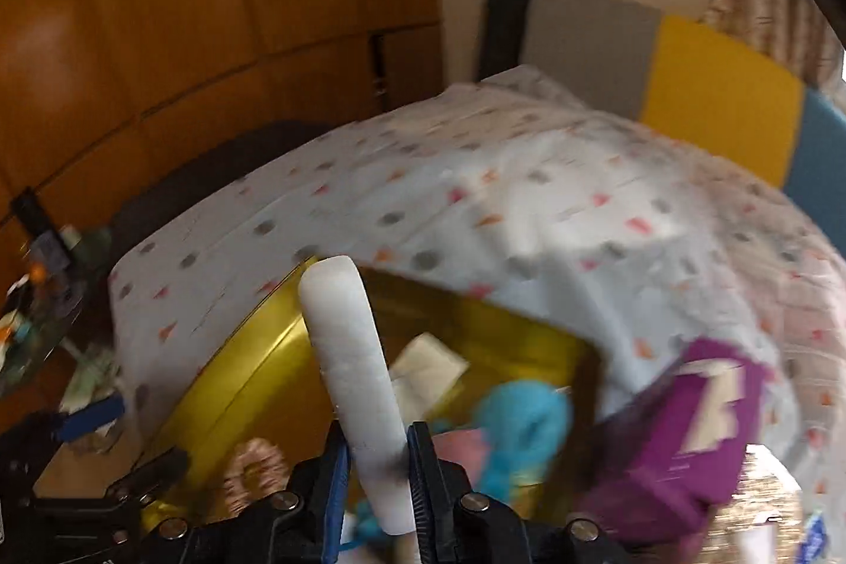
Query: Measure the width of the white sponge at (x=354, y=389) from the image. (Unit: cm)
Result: The white sponge at (x=354, y=389) is approximately 1.8 cm in width.
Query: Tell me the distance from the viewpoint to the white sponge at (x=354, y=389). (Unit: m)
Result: The white sponge at (x=354, y=389) is at a depth of 0.099 m.
